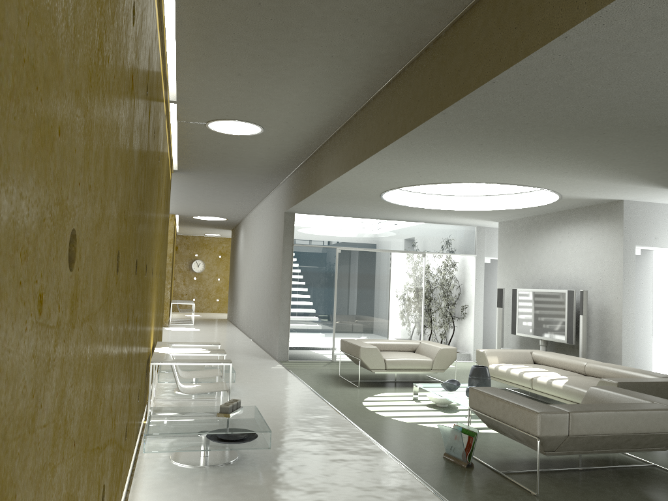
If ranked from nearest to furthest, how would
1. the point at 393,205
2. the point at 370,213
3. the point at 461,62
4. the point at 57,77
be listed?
the point at 57,77 < the point at 461,62 < the point at 393,205 < the point at 370,213

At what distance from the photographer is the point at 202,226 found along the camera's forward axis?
20.7m

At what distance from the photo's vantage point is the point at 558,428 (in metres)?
4.04

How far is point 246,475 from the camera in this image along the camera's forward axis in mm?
4186

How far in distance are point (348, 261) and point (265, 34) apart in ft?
21.9

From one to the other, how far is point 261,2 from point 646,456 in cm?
492

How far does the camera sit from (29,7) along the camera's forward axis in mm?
852

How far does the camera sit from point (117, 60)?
190cm

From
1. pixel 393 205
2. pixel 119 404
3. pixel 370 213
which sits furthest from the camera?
pixel 370 213

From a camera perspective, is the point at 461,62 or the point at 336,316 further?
the point at 336,316

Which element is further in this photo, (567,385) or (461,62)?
(567,385)

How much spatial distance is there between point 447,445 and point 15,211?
4514 millimetres

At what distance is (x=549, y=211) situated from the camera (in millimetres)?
9162

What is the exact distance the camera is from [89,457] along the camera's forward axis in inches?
69.7

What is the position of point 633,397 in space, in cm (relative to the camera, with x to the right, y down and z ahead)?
(248, 122, 479)

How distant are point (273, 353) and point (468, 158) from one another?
648cm

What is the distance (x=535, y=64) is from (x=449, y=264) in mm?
8854

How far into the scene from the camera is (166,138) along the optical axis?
659 centimetres

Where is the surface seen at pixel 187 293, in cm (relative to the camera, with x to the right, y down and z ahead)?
(-625, 185, 2469)

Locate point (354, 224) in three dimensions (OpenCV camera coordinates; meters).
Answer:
(0.39, -0.49, 10.94)

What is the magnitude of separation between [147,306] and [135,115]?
2.38 metres

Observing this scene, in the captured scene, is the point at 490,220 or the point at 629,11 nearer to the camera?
the point at 629,11

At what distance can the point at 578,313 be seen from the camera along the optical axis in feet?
27.9
